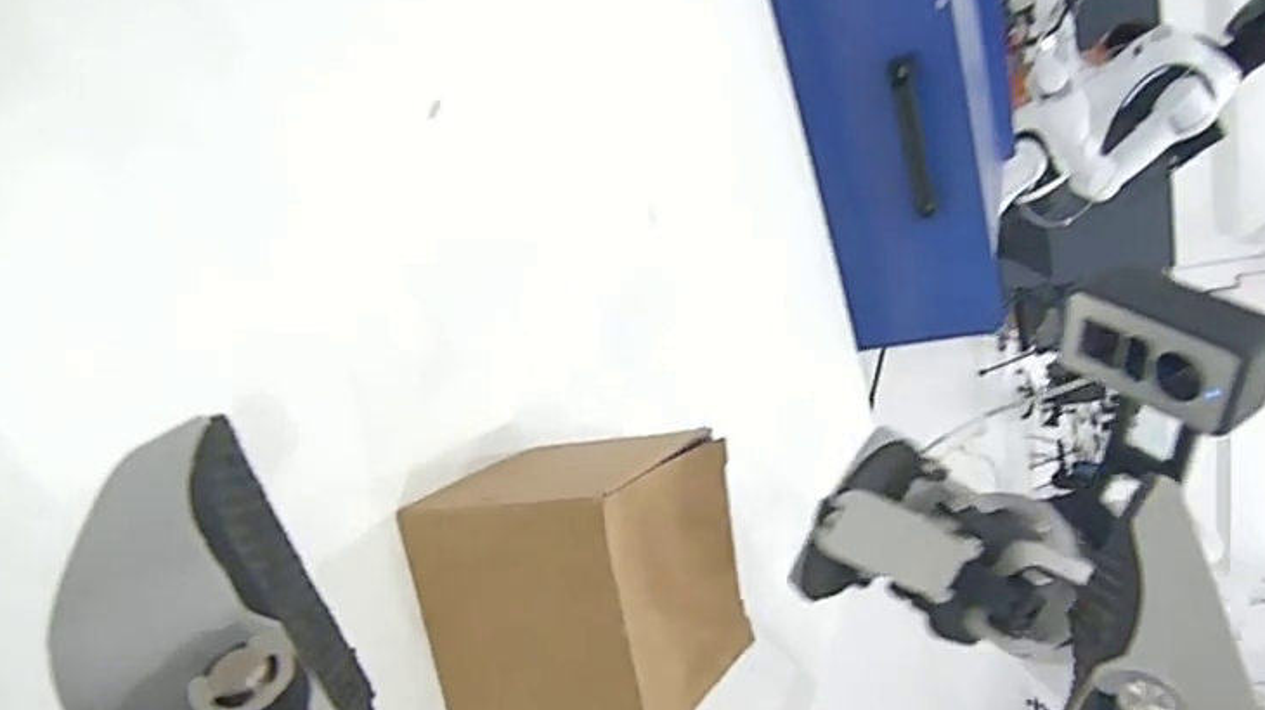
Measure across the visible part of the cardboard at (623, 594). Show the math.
Actual size: about 10.5 cm
Opposite edges: (425, 623), (735, 578)
Size in pixels = sqrt((735 - 425)^2 + (623 - 578)^2) = 313 px
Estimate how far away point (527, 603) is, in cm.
25.2
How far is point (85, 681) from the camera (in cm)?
7.4
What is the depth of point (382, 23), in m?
0.273
